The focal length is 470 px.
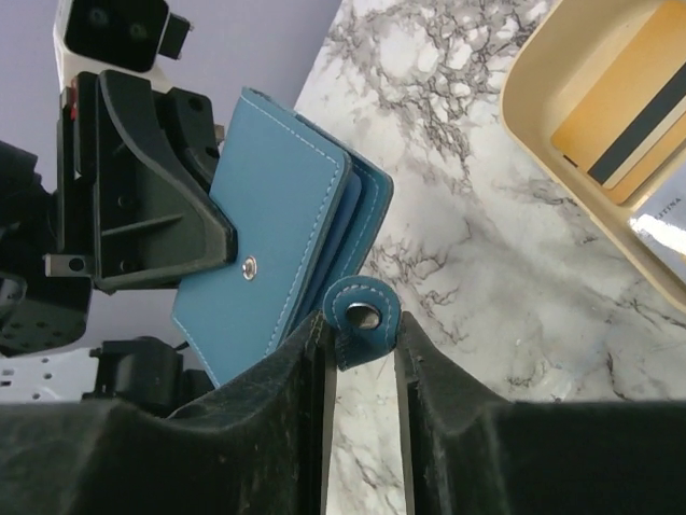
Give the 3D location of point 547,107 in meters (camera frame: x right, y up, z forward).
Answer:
(0.118, 0.086, 0.259)

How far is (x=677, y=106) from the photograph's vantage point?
0.655ft

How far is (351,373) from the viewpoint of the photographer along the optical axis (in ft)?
1.23

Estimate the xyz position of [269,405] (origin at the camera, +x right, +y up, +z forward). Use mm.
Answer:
(-11, -24, 75)

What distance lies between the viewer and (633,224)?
20.0cm

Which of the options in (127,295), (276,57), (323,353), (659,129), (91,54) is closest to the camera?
(323,353)

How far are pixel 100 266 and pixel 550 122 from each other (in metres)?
0.24

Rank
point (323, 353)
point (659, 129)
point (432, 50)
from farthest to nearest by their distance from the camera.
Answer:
point (432, 50) > point (659, 129) > point (323, 353)

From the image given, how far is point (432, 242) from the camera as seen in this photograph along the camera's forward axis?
1.092ft

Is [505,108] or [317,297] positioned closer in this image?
[317,297]

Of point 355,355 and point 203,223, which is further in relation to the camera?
point 203,223

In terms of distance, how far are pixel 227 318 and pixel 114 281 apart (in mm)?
66

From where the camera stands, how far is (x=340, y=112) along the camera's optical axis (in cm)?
50.6

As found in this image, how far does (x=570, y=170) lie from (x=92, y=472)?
0.26 meters

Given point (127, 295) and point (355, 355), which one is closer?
point (355, 355)

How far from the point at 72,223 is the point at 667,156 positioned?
0.893 ft

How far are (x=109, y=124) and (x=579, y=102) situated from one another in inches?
9.38

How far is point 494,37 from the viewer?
0.33m

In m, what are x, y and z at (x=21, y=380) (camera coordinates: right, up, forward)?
(-0.271, -0.104, 0.414)

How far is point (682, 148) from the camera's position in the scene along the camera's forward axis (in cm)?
19.4

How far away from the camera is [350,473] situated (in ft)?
1.13

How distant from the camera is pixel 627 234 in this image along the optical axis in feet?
0.67

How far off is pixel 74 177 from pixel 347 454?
0.853ft
